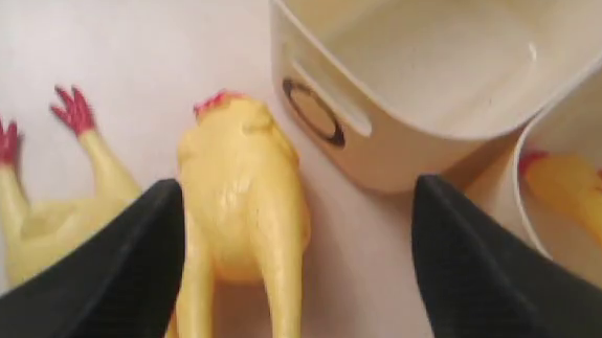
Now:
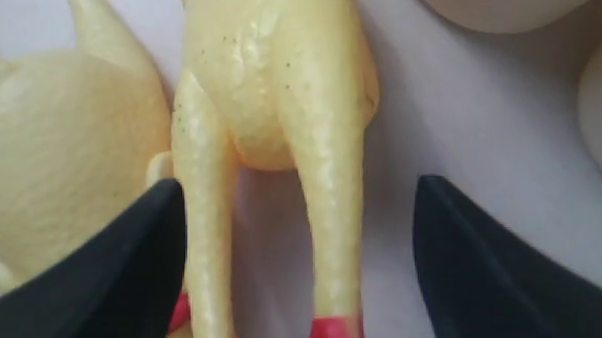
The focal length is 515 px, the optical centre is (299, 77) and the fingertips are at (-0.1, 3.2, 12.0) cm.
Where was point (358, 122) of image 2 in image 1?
[300, 247]
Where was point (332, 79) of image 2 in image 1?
[285, 219]
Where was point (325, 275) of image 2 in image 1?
[280, 333]
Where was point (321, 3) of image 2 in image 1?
[278, 172]
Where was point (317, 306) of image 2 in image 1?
out of view
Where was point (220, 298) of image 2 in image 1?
out of view
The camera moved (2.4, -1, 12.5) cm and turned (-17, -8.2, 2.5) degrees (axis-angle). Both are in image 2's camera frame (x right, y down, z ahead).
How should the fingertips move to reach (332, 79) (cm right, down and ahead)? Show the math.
Match in image 1: (285, 219)
Lens distortion: small
Without the rotation = (285, 219) rotated by (17, 8.2, -2.5) degrees = (361, 62)
Parallax in x = 361 - 332 = 29 px
Pixels from centre = 361 - 299 = 62 px
Depth = (focal length * move right - pixels from centre * move ahead) / parallax = (515 * 2.4 - 62 * 12.5) / 29 = (1236 - 775) / 29 = 461 / 29 = 15.9 cm
Right of the camera = (x - centre x) * depth / focal length = (332 - 299) * 15.9 / 515 = 1.0 cm
Down from the camera = (y - centre y) * depth / focal length = (79 - 77) * 15.9 / 515 = 0.1 cm
Offset = (right, down, depth) - fingertips = (1.0, 0.1, 15.9) - (-0.1, 3.2, 12.0) = (1.1, -3.1, 3.9) cm
Between the fingers? no
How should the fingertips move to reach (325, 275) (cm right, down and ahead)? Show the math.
Match in image 1: (280, 333)
Lens distortion: small
Without the rotation = (280, 333) rotated by (17, 8.2, -2.5) degrees = (360, 162)
Parallax in y = 162 - 275 = -113 px
Pixels from centre = 162 - 77 = 85 px
Depth = (focal length * move down - pixels from centre * move ahead) / parallax = (515 * (-1) - 85 * 12.5) / (-113) = (-515 - 1062.5) / (-113) = -1577.5 / (-113) = 14.0 cm
Right of the camera = (x - centre x) * depth / focal length = (325 - 299) * 14.0 / 515 = 0.7 cm
Down from the camera = (y - centre y) * depth / focal length = (275 - 77) * 14.0 / 515 = 5.4 cm
Offset = (right, down, depth) - fingertips = (0.7, 5.4, 14.0) - (-0.1, 3.2, 12.0) = (0.8, 2.2, 2.0) cm
Between the fingers? no
